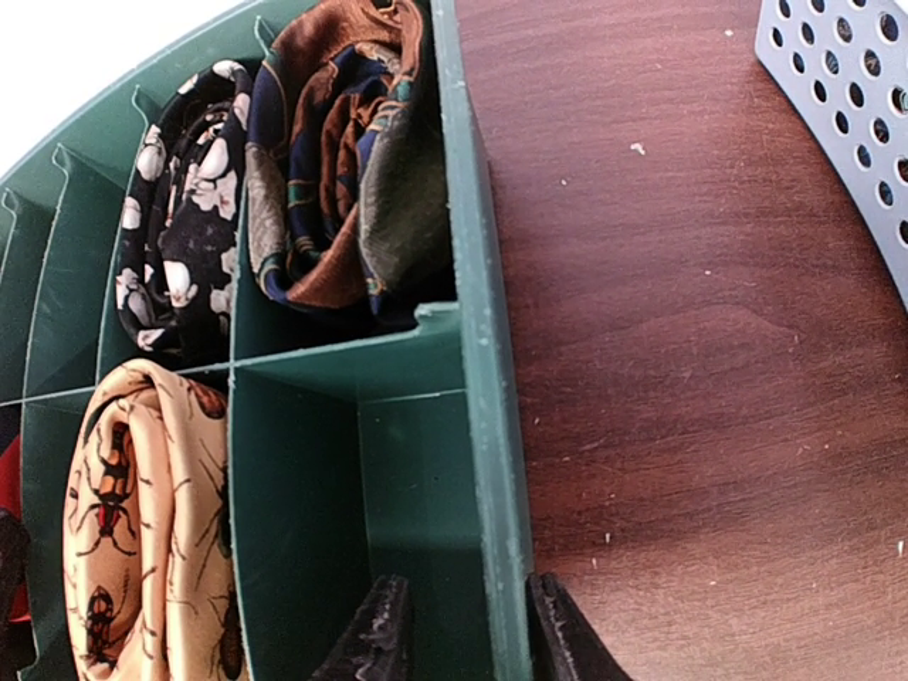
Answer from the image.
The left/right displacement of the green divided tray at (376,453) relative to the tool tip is 1 inch to the left.
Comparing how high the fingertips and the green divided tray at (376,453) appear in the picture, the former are lower.
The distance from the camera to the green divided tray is 6 inches.
